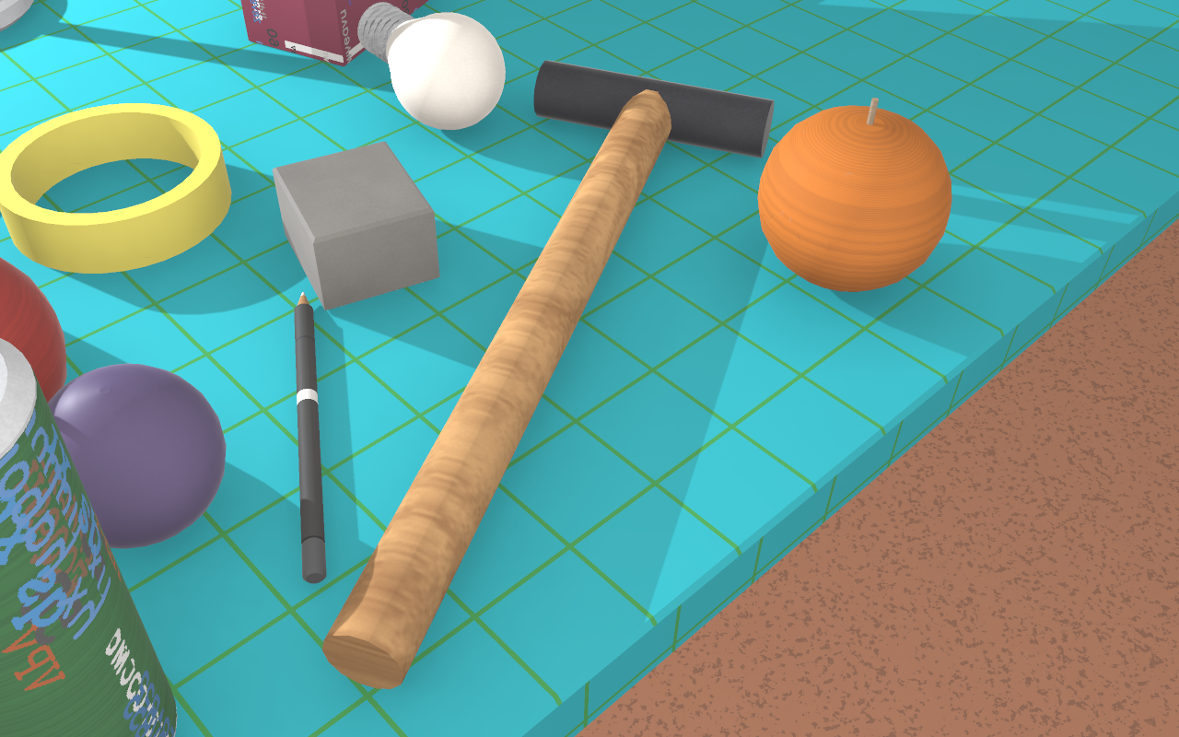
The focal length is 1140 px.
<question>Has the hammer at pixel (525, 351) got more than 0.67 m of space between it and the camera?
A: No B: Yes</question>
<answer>A</answer>
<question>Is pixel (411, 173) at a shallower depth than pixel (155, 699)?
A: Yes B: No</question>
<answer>B</answer>
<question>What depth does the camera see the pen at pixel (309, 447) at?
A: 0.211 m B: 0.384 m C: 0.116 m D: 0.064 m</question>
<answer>B</answer>
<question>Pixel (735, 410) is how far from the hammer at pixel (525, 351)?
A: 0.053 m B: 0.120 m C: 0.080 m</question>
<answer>C</answer>
